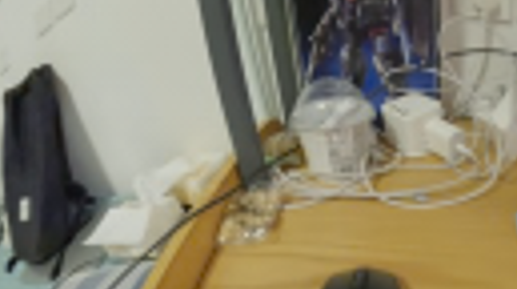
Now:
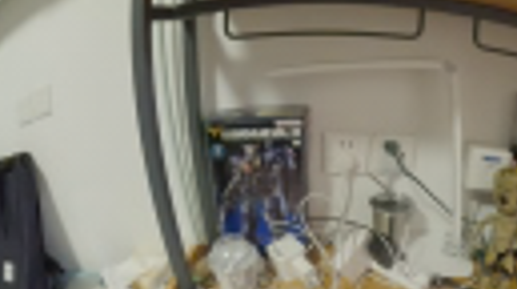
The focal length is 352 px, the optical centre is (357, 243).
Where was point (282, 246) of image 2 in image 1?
[406, 104]
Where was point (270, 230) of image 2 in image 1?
[384, 85]
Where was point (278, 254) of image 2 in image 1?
[401, 113]
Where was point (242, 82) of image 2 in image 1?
out of view
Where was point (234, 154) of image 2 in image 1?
out of view
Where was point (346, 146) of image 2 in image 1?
out of view
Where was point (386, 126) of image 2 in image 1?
out of view
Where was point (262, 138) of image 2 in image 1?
out of view
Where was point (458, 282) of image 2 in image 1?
out of view
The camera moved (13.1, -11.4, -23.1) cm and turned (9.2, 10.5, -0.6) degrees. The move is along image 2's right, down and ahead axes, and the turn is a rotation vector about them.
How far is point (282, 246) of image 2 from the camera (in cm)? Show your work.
In image 1: (406, 104)
Lens distortion: too large to triangulate
Depth by eye ≈ 68.0 cm
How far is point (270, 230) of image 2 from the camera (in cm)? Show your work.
In image 1: (384, 85)
Lens distortion: too large to triangulate
Depth by eye ≈ 70.9 cm
